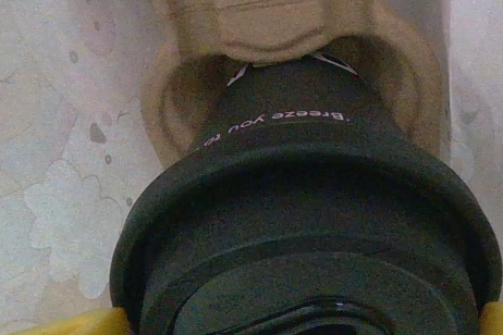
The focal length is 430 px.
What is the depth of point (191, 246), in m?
0.074
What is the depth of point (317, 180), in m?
0.076
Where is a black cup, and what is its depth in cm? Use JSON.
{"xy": [305, 269], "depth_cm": 7.1}
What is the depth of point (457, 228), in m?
0.087
